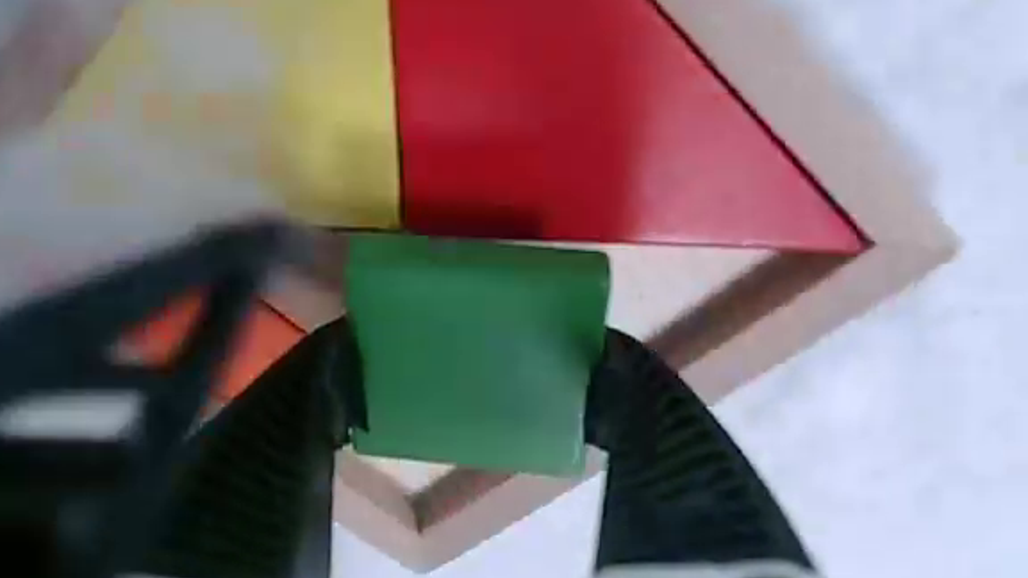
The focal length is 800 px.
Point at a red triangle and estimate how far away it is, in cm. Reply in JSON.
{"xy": [547, 111], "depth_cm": 10.6}
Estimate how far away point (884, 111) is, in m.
0.114
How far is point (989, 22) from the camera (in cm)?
10.6
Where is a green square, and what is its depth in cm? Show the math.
Location: (468, 386)
Edges: (350, 344), (595, 366)
Size in the image = sqrt((595 - 350)**2 + (366 - 344)**2) = 246 px
Real size ~ 3.4 cm
Depth = focal length * real size / size in the image = 800 * 3.4 / 246 = 11.1 cm
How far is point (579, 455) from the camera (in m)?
0.118
